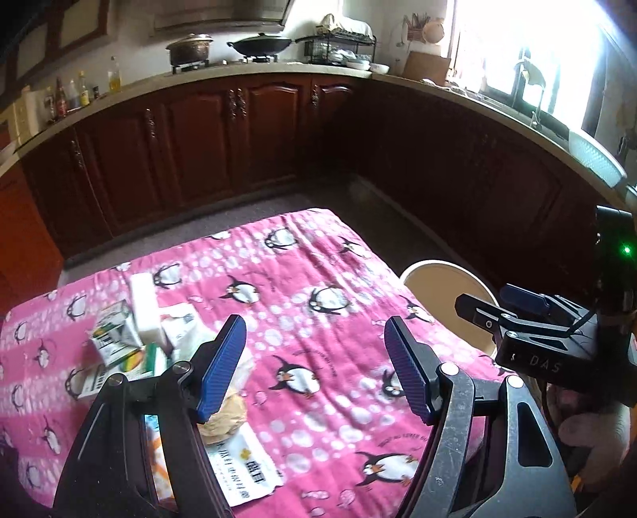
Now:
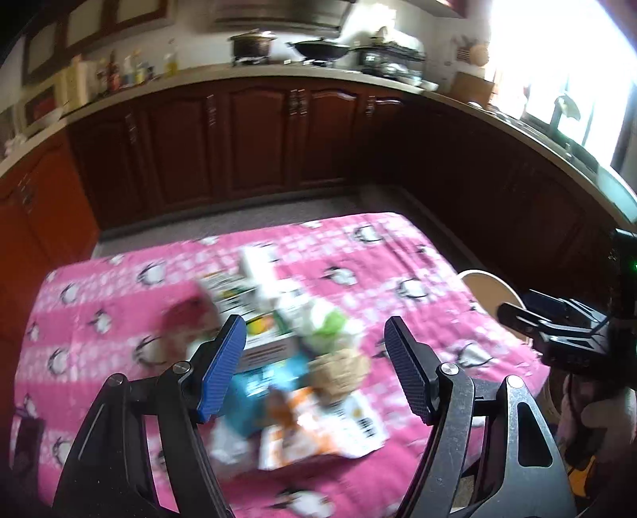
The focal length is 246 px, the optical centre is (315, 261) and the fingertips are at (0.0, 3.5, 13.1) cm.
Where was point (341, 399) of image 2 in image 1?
[224, 439]
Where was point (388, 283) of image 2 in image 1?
[298, 295]
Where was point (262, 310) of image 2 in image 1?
[134, 345]
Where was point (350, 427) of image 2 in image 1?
[238, 469]
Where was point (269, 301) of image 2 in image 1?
[145, 334]
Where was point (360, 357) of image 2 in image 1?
[233, 396]
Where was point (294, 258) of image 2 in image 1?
[195, 278]
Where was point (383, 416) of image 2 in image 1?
[280, 459]
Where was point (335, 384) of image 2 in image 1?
[204, 425]
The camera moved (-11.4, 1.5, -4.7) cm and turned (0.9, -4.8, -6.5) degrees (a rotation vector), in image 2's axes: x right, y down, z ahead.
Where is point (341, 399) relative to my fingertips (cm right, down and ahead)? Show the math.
In image 1: (224, 439)
Lens distortion: too large to triangulate
Depth by eye: about 21.5 cm
Right of the camera: about 2.6 cm
Down from the camera: about 13.6 cm
From the fingertips = (right, down, depth) - fingertips = (2.6, 13.6, 21.5) - (0.0, 3.5, 13.1) = (2.6, 10.1, 8.4) cm
Would the fingertips close on that exact spot? no
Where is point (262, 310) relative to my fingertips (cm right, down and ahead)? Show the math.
In image 1: (134, 345)
Lens distortion: too large to triangulate
Depth by eye: about 23.9 cm
Right of the camera: about -5.3 cm
Down from the camera: about 4.9 cm
From the fingertips = (right, down, depth) - fingertips = (-5.3, 4.9, 23.9) - (0.0, 3.5, 13.1) = (-5.3, 1.4, 10.8) cm
Would the fingertips close on that exact spot? no
